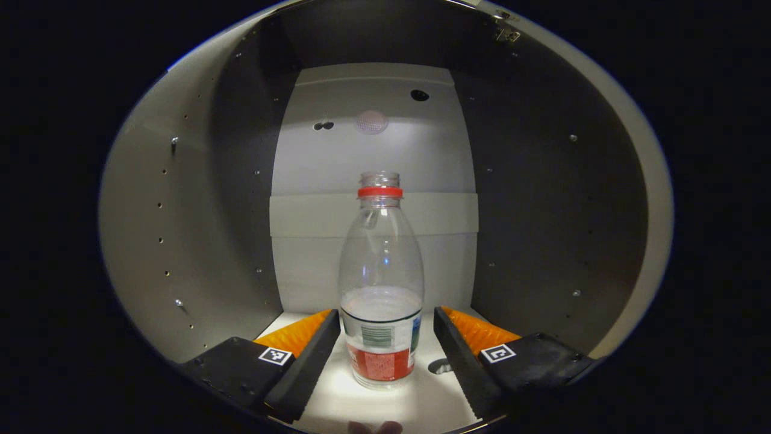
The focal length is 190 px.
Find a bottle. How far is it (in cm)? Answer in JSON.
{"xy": [381, 263], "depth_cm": 11.8}
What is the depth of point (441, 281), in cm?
29.3
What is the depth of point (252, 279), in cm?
21.6
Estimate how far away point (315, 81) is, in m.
0.283
